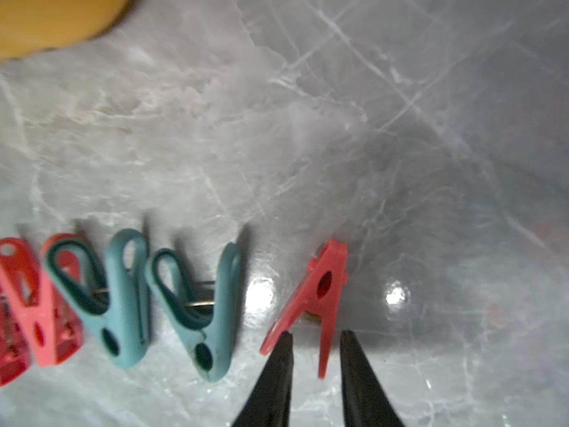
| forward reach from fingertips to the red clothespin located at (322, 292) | 10 millimeters. |
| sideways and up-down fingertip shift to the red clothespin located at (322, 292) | 5 millimeters to the right / 16 millimeters up. |
